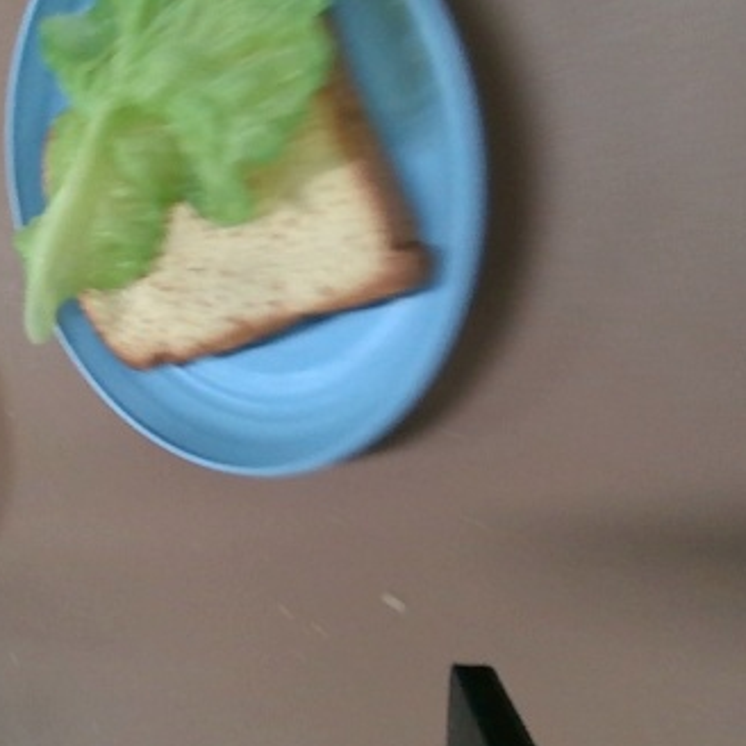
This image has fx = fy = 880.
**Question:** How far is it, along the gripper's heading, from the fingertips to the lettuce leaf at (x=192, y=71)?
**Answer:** I'd say 10.5 cm.

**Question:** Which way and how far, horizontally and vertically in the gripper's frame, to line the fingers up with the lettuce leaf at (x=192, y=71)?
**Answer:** You'd move 0.9 cm to the left and 13.3 cm up.

